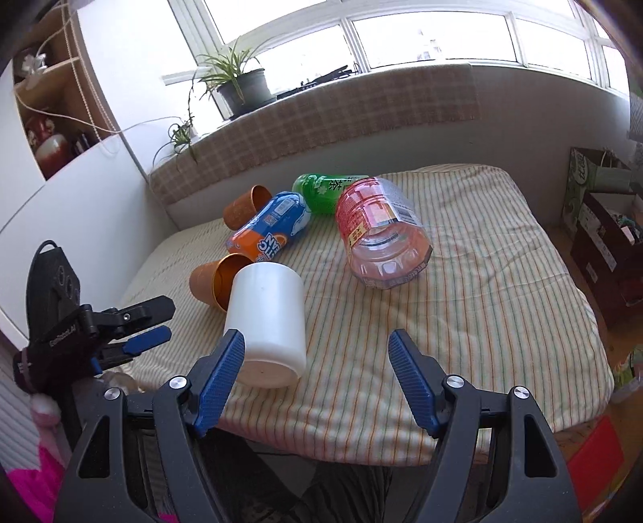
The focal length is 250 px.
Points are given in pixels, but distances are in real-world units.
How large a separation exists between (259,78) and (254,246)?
530 mm

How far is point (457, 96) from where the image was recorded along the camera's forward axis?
345 mm

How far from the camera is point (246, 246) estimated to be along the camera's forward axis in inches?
11.53

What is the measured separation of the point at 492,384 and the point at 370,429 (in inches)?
3.79

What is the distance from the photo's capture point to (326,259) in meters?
0.305

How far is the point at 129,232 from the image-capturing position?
58.6 centimetres

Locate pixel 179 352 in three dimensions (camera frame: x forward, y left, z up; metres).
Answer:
(0.273, 0.179, -0.110)

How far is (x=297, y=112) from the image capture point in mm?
449

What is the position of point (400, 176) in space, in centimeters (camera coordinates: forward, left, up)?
(38.1, -14.0, 15.2)

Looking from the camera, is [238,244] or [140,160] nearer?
[238,244]

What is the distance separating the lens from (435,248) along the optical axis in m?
0.248

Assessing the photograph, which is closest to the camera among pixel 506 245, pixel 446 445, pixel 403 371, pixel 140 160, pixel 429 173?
pixel 446 445

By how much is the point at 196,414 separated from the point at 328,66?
134.9 cm

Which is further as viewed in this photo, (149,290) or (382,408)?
(149,290)

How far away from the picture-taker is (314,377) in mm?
197

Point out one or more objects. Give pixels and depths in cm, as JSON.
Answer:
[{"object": "plant", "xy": [240, 84], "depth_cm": 49.5}, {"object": "striped table", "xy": [482, 302], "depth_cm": 18.4}]

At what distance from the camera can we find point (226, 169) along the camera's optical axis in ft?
1.891

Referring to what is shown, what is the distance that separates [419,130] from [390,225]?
1.226 feet
